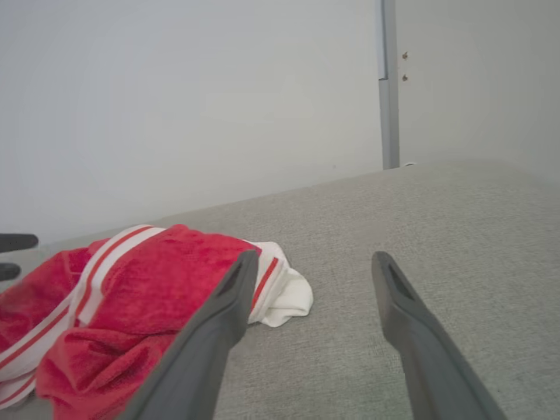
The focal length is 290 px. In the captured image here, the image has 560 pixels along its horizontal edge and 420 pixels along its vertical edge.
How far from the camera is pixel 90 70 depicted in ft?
1.472

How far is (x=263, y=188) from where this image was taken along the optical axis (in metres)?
0.545

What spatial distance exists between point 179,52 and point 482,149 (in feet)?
2.054

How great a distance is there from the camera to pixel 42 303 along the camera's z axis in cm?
20.9

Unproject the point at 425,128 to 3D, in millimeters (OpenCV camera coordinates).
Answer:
(299, -169, 564)

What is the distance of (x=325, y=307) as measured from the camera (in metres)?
0.198

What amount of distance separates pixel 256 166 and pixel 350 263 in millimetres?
340

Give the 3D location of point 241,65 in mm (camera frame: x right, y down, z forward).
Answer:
(-60, -228, 458)

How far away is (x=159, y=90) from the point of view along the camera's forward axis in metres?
0.467

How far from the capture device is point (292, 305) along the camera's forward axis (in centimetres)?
19.7

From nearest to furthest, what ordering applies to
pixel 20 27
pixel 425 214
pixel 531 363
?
pixel 531 363
pixel 425 214
pixel 20 27

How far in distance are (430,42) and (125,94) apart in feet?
1.738

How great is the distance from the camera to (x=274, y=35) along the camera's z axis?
0.444m

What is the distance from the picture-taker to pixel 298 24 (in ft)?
1.442

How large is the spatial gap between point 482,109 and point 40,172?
836 mm

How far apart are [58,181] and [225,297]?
0.576m

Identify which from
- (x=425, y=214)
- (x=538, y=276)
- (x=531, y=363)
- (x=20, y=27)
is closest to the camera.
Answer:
(x=531, y=363)

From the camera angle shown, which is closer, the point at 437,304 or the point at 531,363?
the point at 531,363

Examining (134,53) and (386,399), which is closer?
(386,399)

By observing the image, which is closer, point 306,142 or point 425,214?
point 425,214

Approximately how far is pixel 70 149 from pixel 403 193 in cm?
52.1

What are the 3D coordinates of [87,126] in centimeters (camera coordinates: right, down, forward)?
(-30.5, -13.3, 48.4)

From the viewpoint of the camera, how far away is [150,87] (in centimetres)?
46.4
